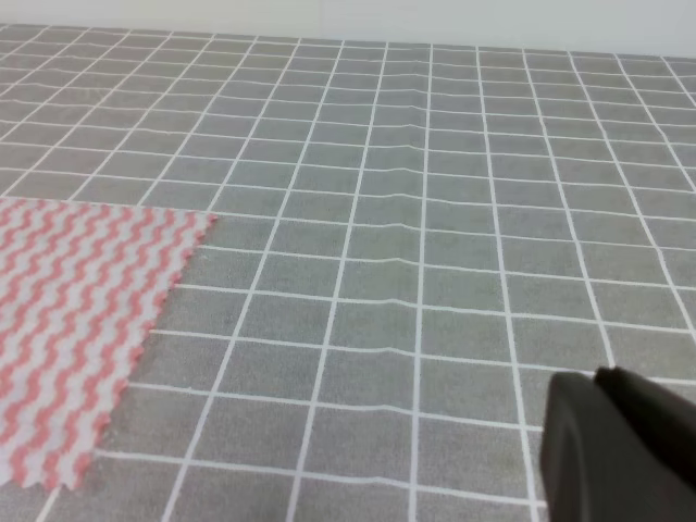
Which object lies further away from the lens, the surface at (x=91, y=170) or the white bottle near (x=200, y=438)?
not in frame
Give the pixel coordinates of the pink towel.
(x=77, y=326)
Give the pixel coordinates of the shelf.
not in the image
